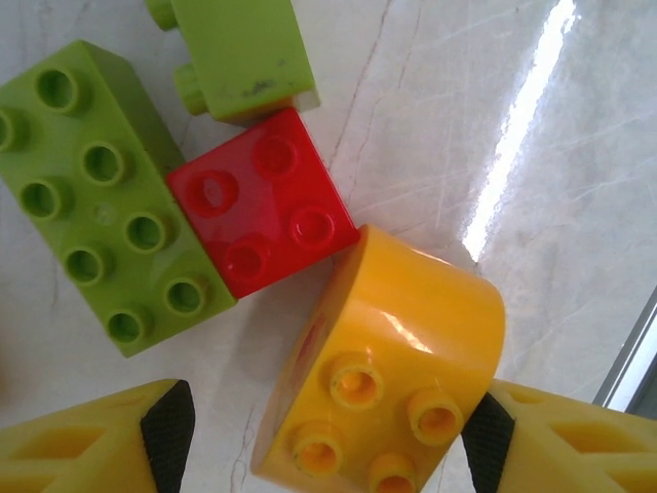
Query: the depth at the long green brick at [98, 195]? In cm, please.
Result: around 8.6 cm
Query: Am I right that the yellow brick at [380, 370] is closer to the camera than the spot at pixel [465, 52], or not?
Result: yep
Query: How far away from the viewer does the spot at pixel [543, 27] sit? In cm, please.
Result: around 9.4 cm
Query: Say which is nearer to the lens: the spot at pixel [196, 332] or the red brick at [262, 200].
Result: the red brick at [262, 200]
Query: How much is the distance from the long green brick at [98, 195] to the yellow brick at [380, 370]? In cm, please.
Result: around 6.9 cm
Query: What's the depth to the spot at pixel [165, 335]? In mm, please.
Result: around 94 mm
